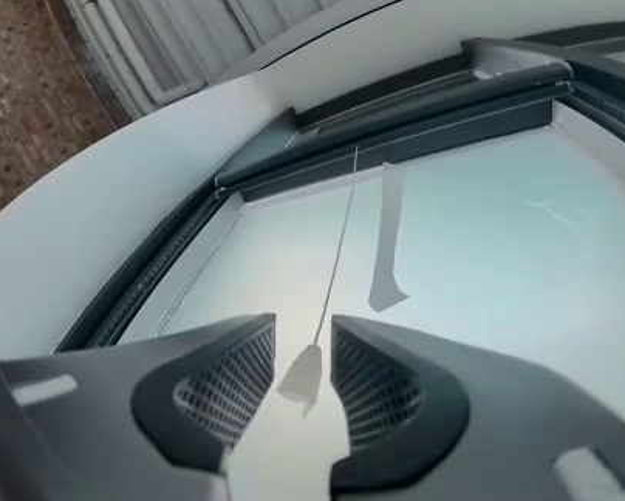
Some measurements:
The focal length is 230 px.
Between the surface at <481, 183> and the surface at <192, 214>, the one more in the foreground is the surface at <481, 183>.
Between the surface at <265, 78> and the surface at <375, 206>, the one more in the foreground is the surface at <375, 206>.
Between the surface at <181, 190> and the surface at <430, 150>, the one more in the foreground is the surface at <430, 150>.
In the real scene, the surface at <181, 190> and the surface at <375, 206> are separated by 0.482 m, point to point.
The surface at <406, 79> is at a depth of 0.781 m.
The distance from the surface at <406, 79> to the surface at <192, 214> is 0.973 m.
